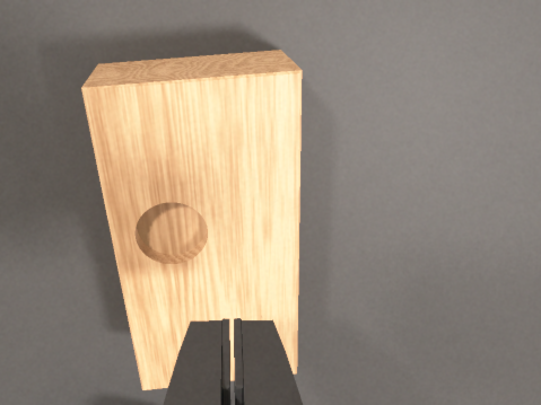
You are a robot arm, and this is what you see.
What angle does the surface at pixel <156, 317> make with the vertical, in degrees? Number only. 90
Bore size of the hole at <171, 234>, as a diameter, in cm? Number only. 1.7
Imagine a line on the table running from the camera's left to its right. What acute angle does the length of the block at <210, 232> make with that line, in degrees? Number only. 89
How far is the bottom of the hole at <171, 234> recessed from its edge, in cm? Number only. 0.4
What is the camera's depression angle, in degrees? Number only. 60
